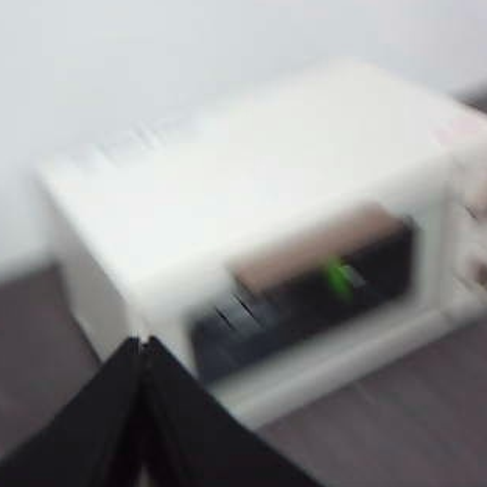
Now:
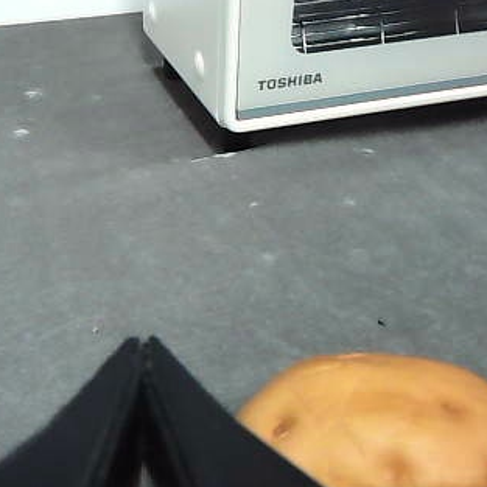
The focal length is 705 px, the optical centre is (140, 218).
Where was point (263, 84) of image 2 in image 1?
hidden
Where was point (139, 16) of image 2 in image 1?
[62, 267]
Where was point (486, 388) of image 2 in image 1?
out of view
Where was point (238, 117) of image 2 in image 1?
hidden
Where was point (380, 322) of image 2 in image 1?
out of view
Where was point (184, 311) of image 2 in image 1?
out of view
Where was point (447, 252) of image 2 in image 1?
out of view
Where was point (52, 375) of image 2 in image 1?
out of view
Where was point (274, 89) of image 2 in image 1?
hidden
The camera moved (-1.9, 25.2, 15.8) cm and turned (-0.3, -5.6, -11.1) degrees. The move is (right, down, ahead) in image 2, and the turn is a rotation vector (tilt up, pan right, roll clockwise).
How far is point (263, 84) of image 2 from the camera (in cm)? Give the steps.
Match in image 1: hidden, so can't triangulate
Depth by eye ≈ 42.2 cm
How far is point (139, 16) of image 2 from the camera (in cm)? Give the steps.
Match in image 1: (62, 267)
Lens distortion: small
Corrected for the turn = (62, 267) rotated by (0.3, 5.6, 11.1) degrees = (123, 254)
Shift in y = 254 - 16 = 238 px
Pixels from centre = 254 - 218 = 36 px
Depth = (focal length × move down - pixels from centre × move ahead) / shift = (705 × 25.2 - 36 × 15.8) / 238 = (17766 - 568.8) / 238 = 17197.2 / 238 = 72.3 cm
